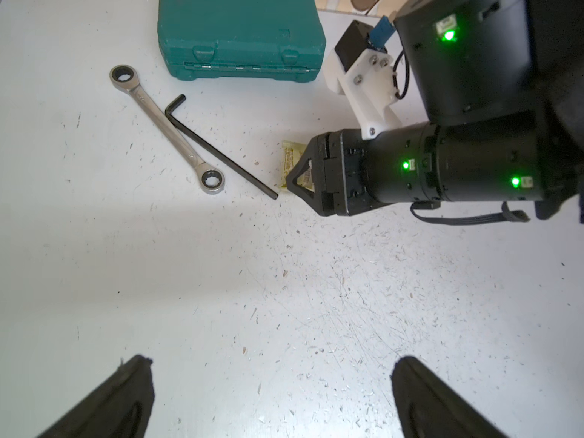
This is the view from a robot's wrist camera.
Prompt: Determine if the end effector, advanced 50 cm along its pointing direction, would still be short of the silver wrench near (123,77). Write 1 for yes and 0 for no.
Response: 0

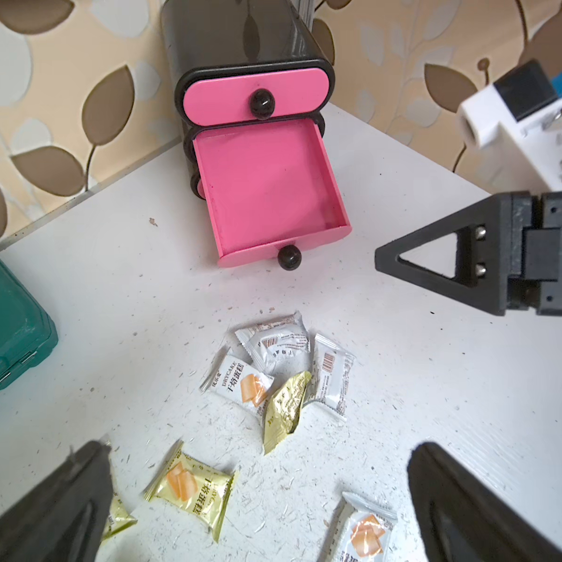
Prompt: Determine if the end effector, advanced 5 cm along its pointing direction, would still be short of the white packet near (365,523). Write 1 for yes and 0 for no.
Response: 1

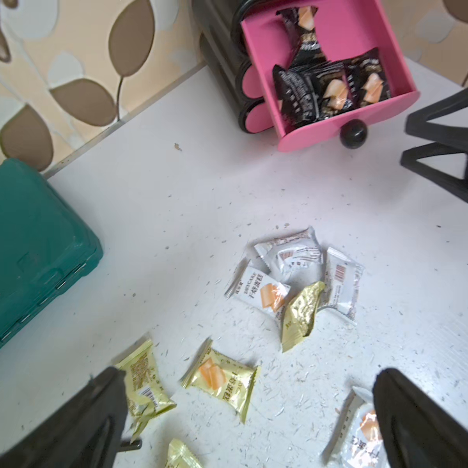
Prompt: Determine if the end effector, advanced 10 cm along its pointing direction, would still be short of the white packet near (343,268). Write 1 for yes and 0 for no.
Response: 1

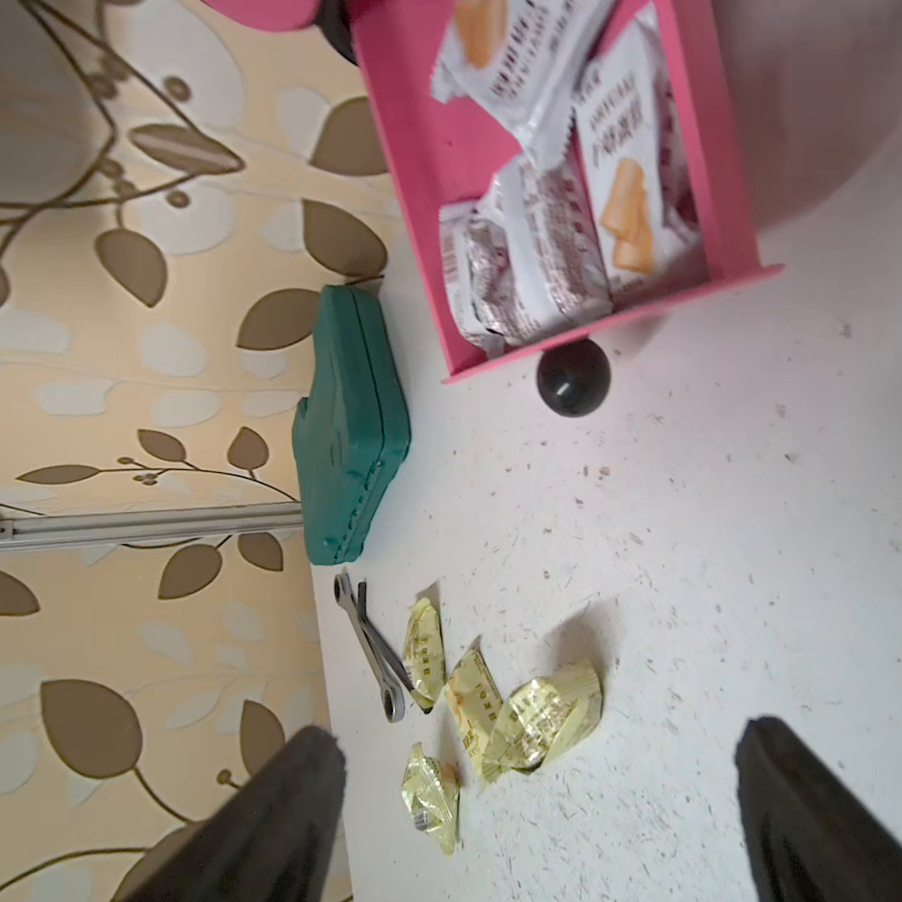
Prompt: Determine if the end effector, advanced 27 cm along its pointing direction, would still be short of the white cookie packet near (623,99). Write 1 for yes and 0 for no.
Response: 0

